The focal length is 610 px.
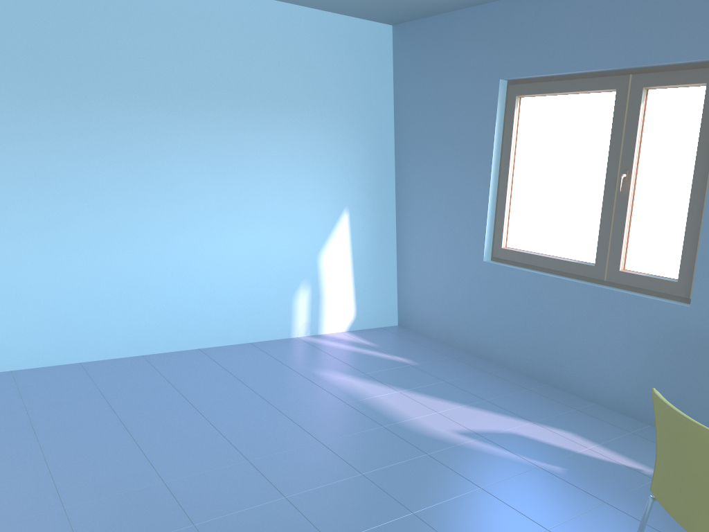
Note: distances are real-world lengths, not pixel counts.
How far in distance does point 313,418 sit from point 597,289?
185cm

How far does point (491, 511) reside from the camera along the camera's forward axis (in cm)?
251

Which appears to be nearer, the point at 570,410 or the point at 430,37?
the point at 570,410

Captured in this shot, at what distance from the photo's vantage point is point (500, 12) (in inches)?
164

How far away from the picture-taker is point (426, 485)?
2.69 metres

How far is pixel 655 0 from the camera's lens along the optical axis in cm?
330

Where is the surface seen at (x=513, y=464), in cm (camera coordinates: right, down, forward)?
(75, 94, 292)

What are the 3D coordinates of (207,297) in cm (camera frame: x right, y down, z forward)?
(-104, 22, 433)

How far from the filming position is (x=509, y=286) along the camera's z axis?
13.9ft

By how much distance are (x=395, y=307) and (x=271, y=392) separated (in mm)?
1863

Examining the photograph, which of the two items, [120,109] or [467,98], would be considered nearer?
[120,109]

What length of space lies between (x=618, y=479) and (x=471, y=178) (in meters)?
2.34

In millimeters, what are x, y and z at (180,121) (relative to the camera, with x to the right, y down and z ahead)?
(-1173, -972, 4134)

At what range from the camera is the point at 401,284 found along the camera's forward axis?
521 centimetres

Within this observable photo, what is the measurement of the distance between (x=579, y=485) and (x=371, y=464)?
94 cm

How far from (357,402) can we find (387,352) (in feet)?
3.30

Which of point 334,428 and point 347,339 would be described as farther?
point 347,339

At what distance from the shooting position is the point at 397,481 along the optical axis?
2707 millimetres

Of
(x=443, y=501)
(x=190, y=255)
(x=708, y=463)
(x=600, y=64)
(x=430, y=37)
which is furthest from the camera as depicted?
(x=430, y=37)

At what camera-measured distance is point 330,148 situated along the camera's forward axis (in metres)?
4.82

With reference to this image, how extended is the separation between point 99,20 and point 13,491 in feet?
9.16

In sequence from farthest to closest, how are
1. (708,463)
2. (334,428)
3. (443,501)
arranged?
1. (334,428)
2. (443,501)
3. (708,463)

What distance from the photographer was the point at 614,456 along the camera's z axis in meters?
3.05
